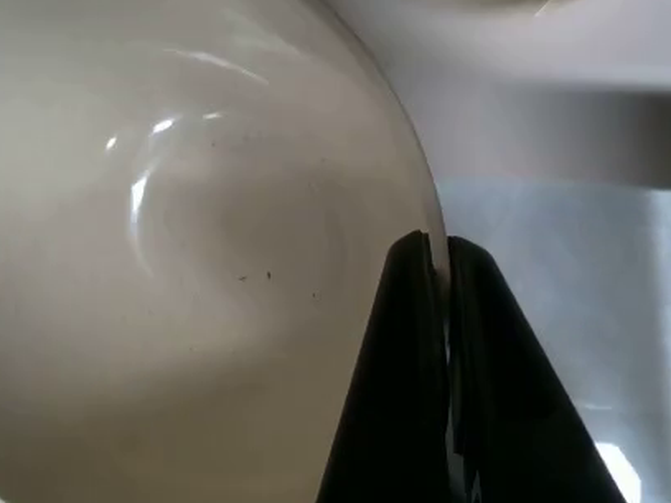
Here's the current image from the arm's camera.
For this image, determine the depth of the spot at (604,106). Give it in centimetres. 47.7cm
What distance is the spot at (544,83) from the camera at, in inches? 19.4in
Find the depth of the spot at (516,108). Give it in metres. 0.498m
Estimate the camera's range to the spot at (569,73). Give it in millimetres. 486mm
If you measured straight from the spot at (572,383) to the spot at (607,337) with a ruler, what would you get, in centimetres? 6.8cm
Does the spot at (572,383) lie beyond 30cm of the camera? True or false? true
